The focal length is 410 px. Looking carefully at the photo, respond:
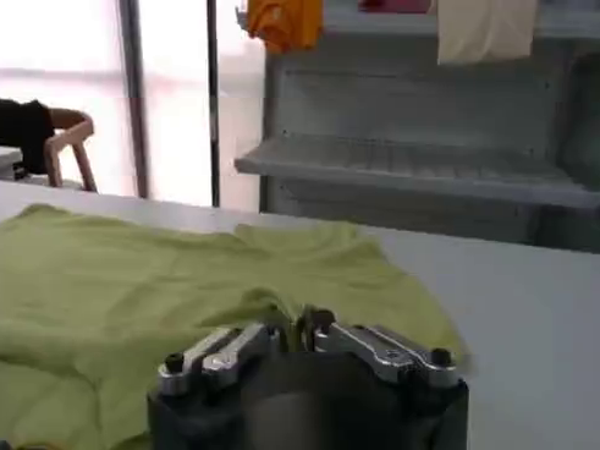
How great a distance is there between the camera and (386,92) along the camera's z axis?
4.358ft

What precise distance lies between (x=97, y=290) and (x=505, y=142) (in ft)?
4.285

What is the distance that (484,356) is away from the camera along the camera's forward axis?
0.305m

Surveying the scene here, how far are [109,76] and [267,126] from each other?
87.8 cm

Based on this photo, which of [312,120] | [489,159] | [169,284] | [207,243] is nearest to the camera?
[169,284]

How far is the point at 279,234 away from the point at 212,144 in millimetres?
594

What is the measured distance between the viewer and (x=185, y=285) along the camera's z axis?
37.3 centimetres

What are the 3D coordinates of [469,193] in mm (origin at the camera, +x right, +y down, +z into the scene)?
(421, -77, 1024)

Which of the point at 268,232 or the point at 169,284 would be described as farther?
the point at 268,232

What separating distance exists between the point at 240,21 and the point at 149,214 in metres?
0.692

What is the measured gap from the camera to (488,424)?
0.802 feet

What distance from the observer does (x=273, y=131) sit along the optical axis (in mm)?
1452

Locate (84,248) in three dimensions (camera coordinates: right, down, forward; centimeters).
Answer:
(-23.6, 2.6, 43.1)

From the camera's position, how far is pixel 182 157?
5.987 feet

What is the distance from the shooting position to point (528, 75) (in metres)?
1.228

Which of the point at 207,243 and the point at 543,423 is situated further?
the point at 207,243

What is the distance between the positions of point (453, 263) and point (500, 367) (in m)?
0.166

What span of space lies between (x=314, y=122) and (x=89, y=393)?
1265mm

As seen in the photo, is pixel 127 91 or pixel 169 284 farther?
pixel 127 91

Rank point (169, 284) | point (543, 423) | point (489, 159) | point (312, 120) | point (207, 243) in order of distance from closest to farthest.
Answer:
point (543, 423), point (169, 284), point (207, 243), point (489, 159), point (312, 120)

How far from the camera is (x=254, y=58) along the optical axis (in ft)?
4.934

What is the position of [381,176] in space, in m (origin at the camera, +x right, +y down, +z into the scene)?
(0.208, -0.123, 1.050)

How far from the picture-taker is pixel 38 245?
43.5 centimetres
